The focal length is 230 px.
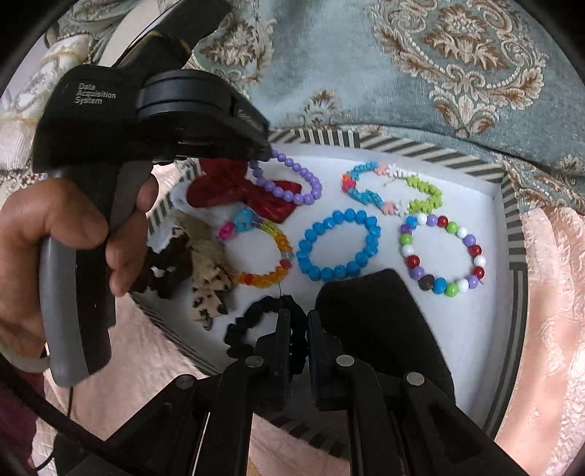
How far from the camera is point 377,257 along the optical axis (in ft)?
0.50

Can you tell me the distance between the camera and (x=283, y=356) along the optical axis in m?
0.08

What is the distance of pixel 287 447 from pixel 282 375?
0.08m

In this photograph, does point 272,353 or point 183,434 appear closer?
point 183,434

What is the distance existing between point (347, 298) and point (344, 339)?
0.02 m

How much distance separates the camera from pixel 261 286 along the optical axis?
0.541 feet

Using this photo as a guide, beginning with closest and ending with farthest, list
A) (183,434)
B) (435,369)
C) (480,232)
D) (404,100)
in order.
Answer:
(183,434) → (435,369) → (480,232) → (404,100)

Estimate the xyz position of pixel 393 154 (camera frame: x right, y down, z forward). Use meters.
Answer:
(0.094, -0.100, 0.182)

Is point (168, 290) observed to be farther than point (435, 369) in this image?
Yes

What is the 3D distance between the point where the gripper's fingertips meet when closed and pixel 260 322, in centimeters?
3.2

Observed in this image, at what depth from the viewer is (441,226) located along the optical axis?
0.480 ft

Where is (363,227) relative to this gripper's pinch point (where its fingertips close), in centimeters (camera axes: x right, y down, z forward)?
(5.3, -6.1, 4.0)

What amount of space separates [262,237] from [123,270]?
0.402 ft

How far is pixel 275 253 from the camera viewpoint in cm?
17.9

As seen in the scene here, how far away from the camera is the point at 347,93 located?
0.20 meters

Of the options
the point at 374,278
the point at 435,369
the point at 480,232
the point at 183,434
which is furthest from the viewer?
the point at 480,232

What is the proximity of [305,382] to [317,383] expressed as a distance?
0.06 meters

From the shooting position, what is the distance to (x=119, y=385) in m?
0.14

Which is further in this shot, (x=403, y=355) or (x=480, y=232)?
(x=480, y=232)

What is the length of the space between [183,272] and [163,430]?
0.15 m

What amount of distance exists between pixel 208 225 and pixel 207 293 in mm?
80

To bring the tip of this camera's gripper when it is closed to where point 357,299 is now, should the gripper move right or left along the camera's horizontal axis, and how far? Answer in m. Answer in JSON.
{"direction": "right", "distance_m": 0.029}

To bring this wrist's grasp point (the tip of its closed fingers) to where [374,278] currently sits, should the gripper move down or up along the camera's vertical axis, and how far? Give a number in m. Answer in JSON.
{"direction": "up", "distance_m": 0.027}

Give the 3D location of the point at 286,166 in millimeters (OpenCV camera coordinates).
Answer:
(-8, -98, 223)

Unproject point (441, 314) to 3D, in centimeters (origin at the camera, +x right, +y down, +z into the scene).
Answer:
(9.4, 3.5, 11.8)

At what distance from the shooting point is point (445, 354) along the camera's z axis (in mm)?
105

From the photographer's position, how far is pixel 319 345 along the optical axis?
88 millimetres
